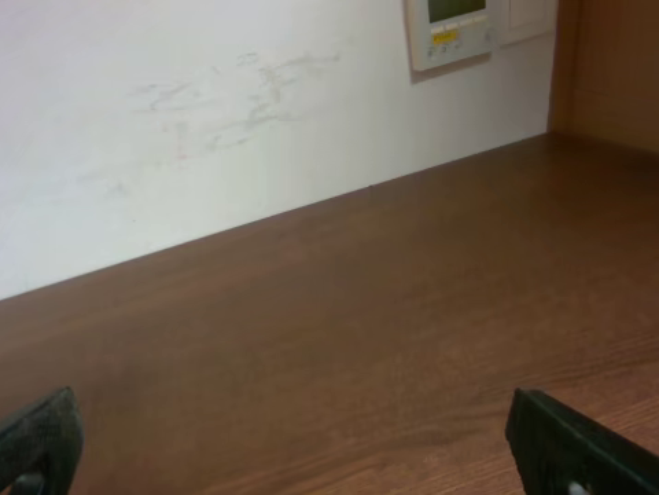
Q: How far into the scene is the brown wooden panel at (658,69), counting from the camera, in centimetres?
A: 55.5 centimetres
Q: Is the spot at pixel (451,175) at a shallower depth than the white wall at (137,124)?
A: No
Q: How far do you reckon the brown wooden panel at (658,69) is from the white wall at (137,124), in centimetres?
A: 63.4 centimetres
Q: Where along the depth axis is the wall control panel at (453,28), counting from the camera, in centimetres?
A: 60.3 centimetres
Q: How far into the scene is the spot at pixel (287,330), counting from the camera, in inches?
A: 16.0 inches
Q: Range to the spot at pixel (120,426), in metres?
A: 0.337 metres
